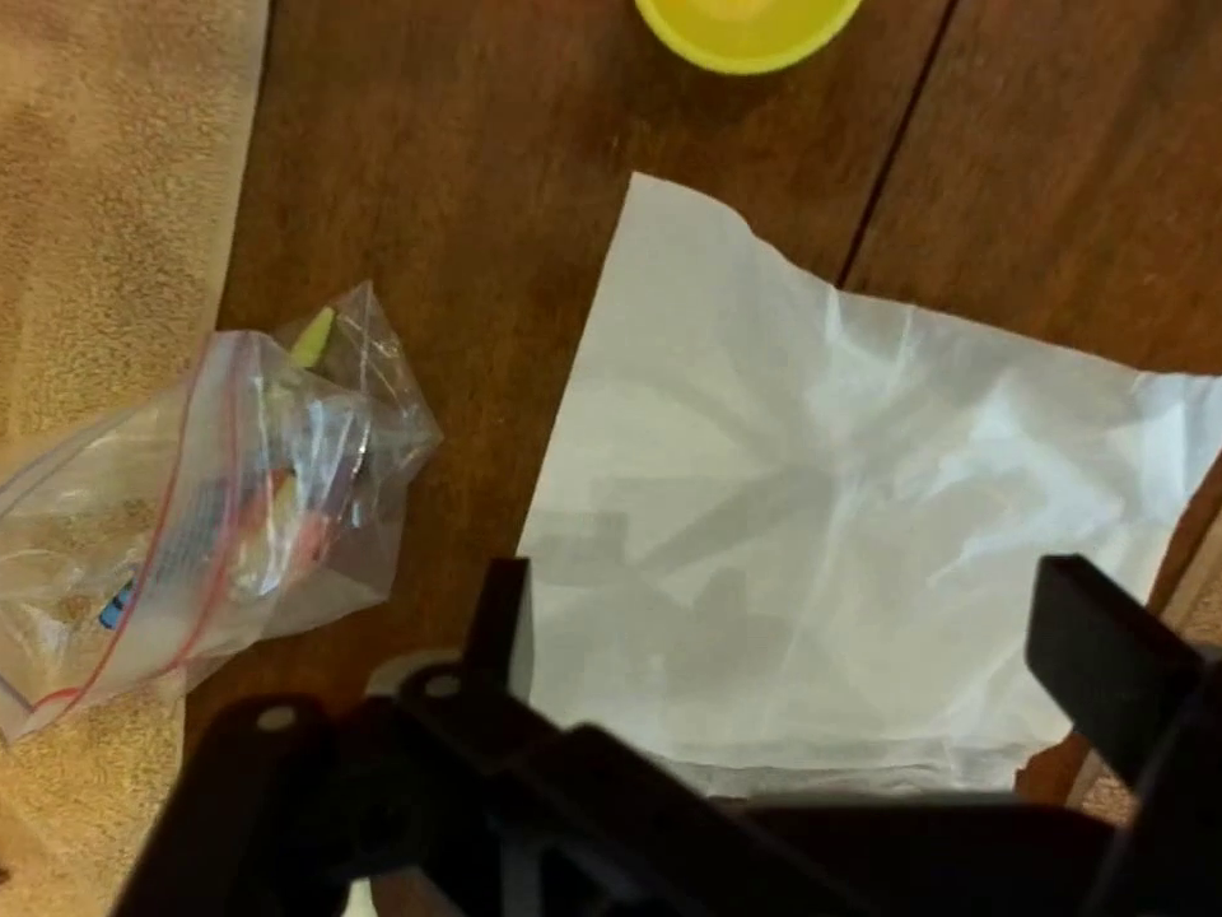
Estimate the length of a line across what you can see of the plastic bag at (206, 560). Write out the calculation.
Physical size ≈ 7.0 cm
Endpoints: (136, 406), (246, 645)
Size in pixels = √((246 - 136)² + (645 - 406)²) = 263 px
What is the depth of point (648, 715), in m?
0.321
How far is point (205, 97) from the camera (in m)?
0.259
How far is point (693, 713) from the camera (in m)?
0.319
